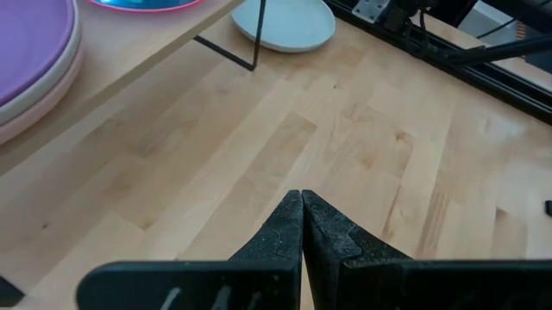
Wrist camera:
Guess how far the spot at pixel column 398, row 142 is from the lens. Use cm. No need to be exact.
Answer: The camera is 43 cm from the spot at pixel column 398, row 142.
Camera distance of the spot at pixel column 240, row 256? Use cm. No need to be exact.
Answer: Roughly 6 cm from the viewpoint.
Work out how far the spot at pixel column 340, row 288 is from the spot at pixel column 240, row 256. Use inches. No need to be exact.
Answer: Around 1 in.
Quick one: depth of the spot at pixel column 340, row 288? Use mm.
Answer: It's 62 mm away.
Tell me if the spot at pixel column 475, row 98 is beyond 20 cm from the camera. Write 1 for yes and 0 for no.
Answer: 1
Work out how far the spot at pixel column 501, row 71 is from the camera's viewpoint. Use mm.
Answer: It's roughly 551 mm from the lens.
